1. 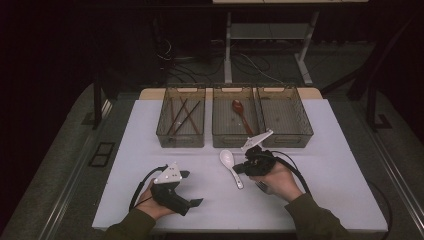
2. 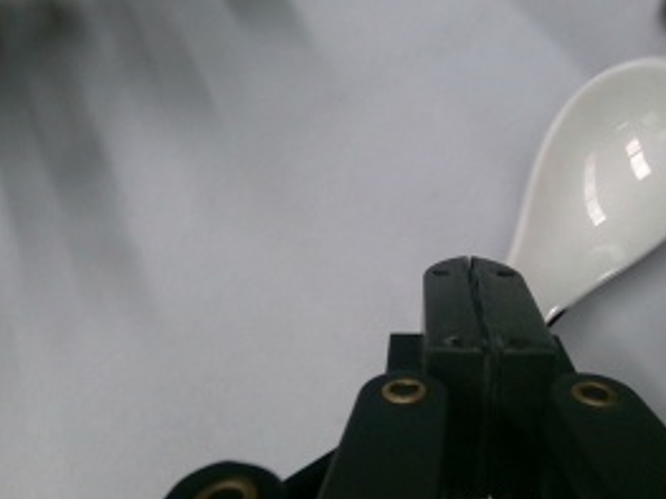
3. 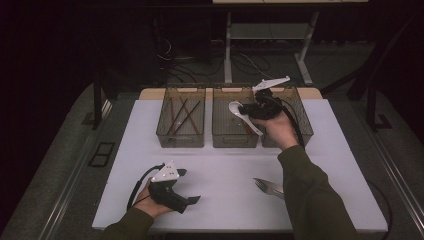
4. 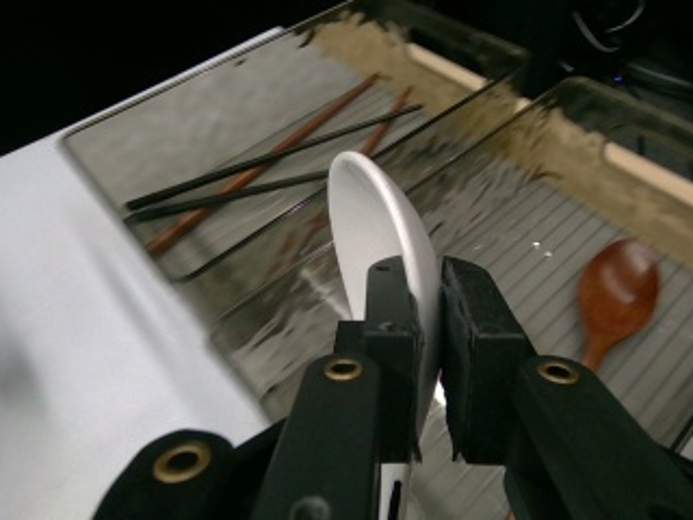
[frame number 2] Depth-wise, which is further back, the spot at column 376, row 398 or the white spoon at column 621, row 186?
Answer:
the white spoon at column 621, row 186
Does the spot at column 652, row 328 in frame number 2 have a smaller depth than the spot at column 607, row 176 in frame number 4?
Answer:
yes
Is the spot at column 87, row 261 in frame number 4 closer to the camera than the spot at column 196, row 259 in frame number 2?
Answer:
no
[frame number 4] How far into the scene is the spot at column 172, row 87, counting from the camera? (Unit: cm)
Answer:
about 32.2 cm
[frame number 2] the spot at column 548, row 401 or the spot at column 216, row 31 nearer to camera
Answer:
the spot at column 548, row 401
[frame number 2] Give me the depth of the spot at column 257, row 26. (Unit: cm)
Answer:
about 21.2 cm
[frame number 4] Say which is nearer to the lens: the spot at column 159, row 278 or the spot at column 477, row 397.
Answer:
the spot at column 477, row 397
